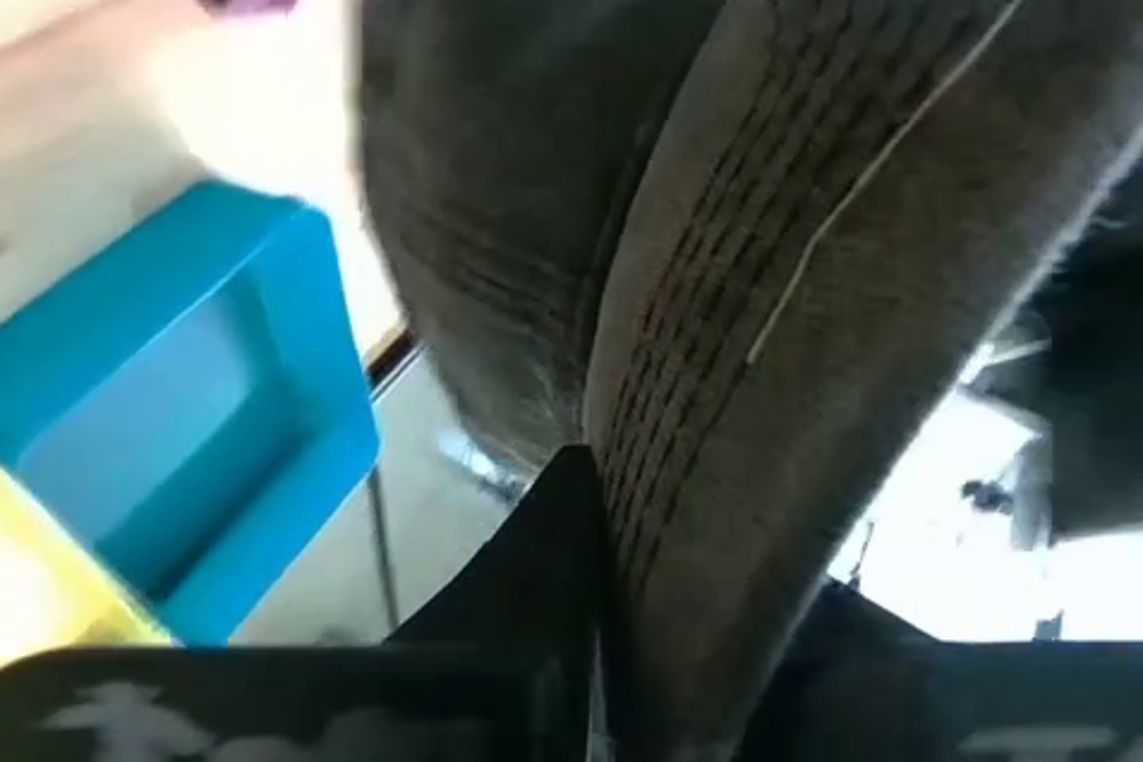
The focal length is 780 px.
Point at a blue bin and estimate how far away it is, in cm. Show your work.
Position in the image: (161, 394)
Endpoints: (66, 523), (333, 245)
Span in pixels = sqrt((333 - 66)**2 + (523 - 245)**2) = 385 px
True span ~ 21.1 cm
Distance from the camera = focal length * true span / span in pixels = 780 * 21.1 / 385 = 42.7 cm
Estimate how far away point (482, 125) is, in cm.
11.9
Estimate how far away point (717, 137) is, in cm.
8.3
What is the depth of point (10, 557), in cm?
39.6
